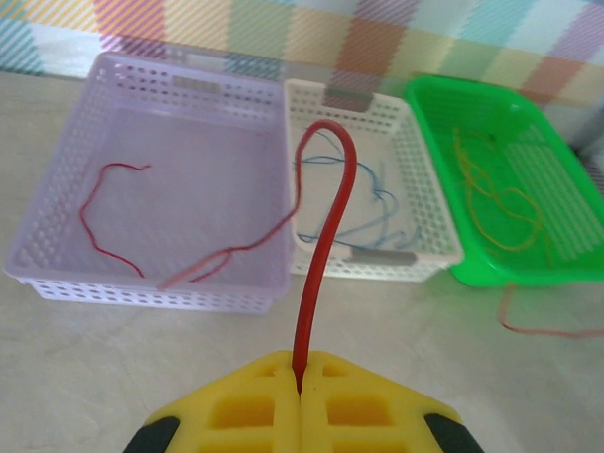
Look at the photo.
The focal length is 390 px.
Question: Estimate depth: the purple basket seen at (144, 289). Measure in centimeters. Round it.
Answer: Roughly 35 centimeters.

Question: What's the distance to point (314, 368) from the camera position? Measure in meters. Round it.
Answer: It's about 0.08 meters away.

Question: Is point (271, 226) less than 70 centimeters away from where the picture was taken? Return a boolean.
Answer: true

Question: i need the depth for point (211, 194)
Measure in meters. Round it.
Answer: Around 0.52 meters.

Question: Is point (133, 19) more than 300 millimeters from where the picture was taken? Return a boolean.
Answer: true

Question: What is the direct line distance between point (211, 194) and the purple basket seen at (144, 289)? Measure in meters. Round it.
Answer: roughly 0.20 meters

